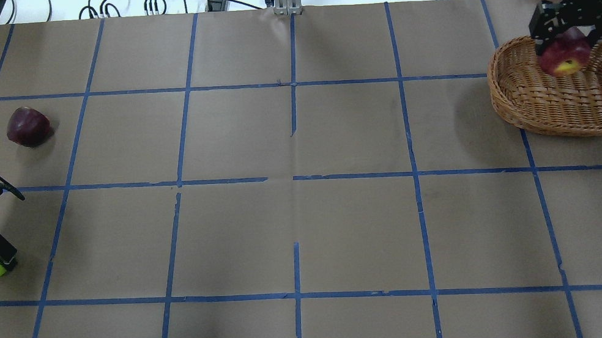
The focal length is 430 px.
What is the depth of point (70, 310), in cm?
79.9
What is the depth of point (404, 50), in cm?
100.1
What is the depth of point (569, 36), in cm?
69.4
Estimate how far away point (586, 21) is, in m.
0.661
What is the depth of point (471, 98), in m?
0.941
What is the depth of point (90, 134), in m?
0.952
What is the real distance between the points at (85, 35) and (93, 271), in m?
0.622
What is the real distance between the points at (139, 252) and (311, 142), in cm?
41.3
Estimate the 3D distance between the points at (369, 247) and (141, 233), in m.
0.453
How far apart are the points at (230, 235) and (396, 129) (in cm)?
41.5
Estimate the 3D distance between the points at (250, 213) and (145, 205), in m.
0.217
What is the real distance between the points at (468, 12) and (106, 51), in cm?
89.3
